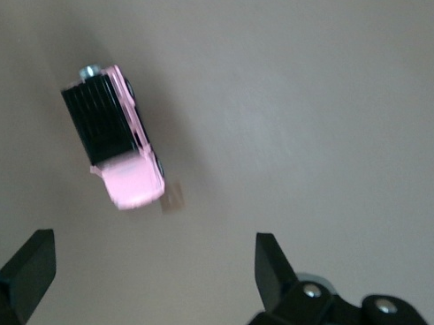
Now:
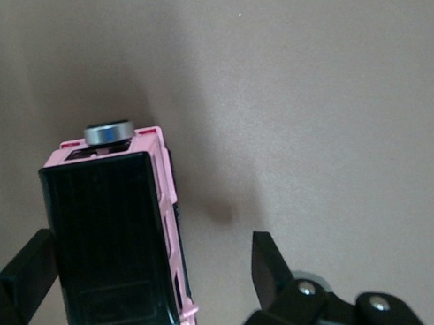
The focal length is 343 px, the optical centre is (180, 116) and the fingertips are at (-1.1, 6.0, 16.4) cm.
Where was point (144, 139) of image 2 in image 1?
[107, 71]
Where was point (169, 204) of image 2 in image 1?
[128, 102]
